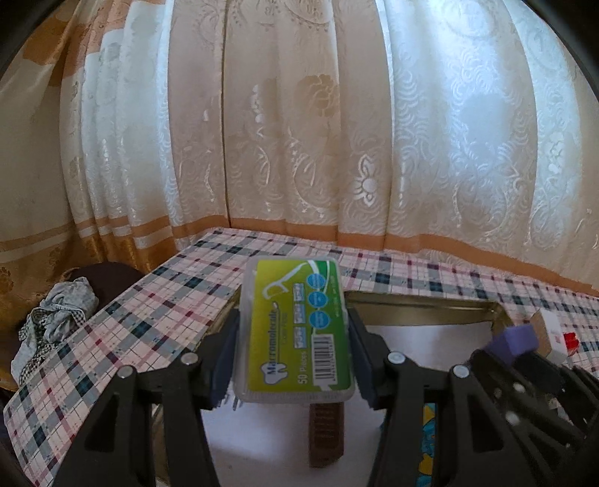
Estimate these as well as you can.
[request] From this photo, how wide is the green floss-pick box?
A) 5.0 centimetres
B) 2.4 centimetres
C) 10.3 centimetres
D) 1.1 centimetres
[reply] A)
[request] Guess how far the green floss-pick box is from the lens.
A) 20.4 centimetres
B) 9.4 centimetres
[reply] B)
